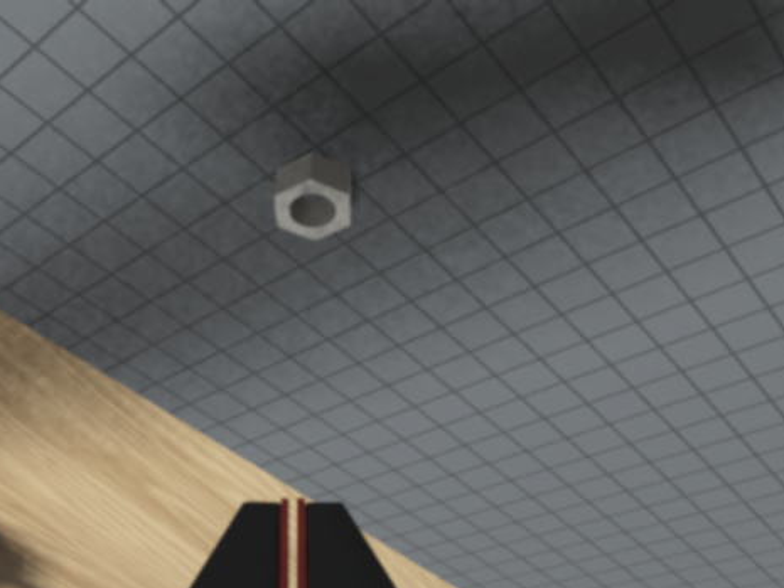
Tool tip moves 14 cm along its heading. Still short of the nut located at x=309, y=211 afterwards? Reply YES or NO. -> NO.
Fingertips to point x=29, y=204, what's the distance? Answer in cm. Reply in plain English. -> 13.3 cm away.
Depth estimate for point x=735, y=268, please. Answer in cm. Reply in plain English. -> The depth is 22.8 cm.
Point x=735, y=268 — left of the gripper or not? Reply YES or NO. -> NO.
